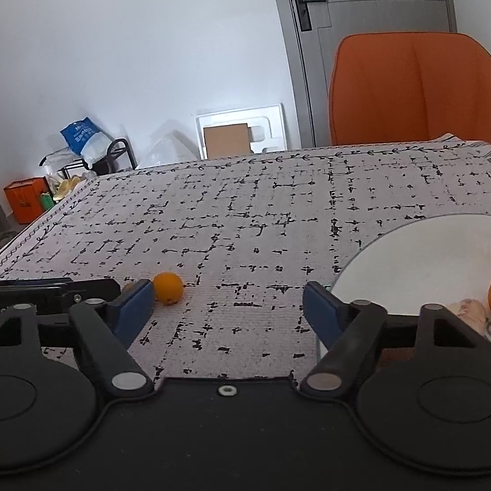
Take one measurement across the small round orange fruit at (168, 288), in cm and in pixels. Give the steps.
Real size ≈ 2.5 cm
Opposite edges: (166, 272), (170, 304)
Apparent size = √((170 - 166)² + (304 - 272)²) = 32 px
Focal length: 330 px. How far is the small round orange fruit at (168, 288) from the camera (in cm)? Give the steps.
Depth = focal length · real size / apparent size = 330 · 2.5 / 32 = 25.8 cm
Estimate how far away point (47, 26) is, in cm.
163.9
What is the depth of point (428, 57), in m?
0.589
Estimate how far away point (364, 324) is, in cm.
8.0
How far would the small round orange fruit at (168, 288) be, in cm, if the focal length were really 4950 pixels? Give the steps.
Depth = focal length · real size / apparent size = 4950 · 2.5 / 32 = 386.7 cm
